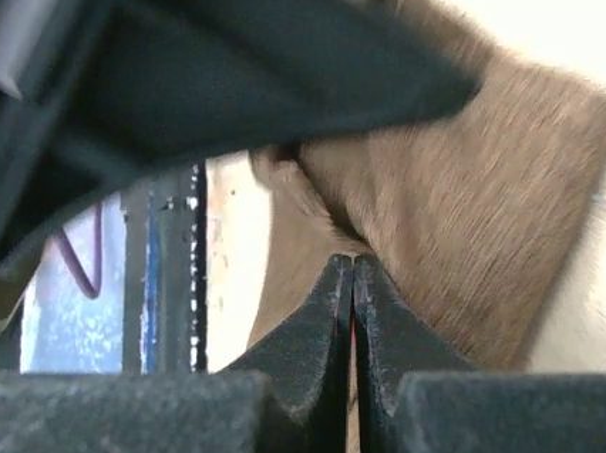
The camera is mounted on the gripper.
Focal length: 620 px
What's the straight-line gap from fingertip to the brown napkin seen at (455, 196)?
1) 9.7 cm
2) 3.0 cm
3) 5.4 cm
2
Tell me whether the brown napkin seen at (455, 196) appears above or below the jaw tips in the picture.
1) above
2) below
1
